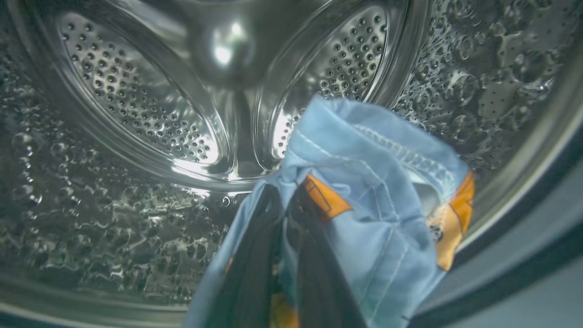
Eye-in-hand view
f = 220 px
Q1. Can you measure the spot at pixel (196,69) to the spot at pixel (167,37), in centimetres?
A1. Best guess: 5.0cm.

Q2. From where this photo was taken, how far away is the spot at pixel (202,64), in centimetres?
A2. Somewhere near 29.5cm.

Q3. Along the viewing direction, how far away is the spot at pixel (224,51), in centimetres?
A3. The camera is 28.3cm from the spot at pixel (224,51).

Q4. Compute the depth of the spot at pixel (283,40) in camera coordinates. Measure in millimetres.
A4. Somewhere near 292mm.

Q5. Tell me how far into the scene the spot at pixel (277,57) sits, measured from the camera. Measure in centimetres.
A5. Depth: 30.6cm.

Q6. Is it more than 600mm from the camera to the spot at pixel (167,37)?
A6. Nope

